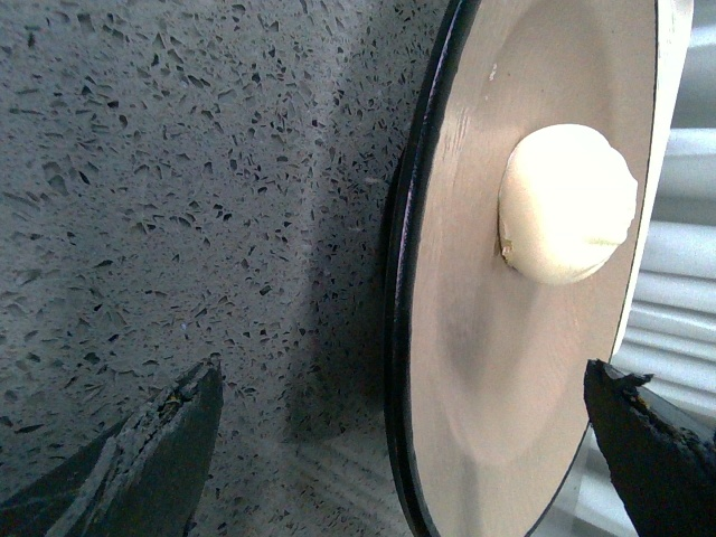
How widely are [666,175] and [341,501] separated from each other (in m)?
0.565

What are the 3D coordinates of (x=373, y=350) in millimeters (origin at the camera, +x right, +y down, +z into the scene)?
(5, 27, 154)

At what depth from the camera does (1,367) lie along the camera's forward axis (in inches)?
2.91

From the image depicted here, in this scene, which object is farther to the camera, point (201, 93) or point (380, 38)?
point (380, 38)

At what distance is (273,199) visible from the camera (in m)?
0.111

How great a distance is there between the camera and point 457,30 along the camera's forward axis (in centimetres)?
7.3

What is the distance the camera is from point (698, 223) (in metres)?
0.523

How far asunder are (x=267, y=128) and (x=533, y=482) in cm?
16.5

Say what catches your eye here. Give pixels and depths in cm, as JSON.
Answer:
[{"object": "large round beige-tan plate", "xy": [470, 336], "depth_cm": 16.2}, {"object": "grey speckled stone table", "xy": [168, 168], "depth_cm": 8.9}]

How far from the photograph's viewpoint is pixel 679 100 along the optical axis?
538mm

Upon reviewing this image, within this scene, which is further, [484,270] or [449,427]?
[484,270]

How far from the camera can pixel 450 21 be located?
7.3cm

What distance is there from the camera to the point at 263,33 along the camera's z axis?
10.0cm

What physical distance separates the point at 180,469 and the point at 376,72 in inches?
4.51

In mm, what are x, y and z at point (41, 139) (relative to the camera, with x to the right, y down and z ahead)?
(-52, -22, 73)

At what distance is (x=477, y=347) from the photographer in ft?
0.556

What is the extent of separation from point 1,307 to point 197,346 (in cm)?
3.8

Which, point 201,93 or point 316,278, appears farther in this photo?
point 316,278
